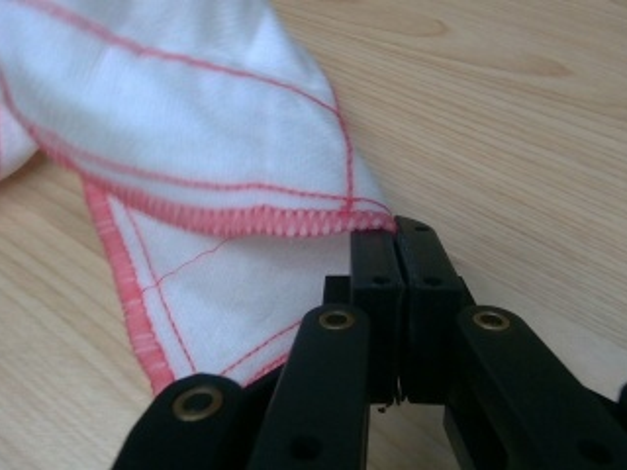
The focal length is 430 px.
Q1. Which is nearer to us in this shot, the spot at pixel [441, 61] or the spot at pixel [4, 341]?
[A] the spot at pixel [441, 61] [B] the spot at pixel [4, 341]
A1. [B]

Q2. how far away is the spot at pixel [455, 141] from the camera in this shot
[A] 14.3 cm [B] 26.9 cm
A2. [A]

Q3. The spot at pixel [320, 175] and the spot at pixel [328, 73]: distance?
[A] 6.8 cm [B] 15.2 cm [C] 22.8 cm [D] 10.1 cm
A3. [A]

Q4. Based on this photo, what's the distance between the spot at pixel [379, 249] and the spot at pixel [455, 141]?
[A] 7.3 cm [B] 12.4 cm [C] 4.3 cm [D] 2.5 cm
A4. [A]

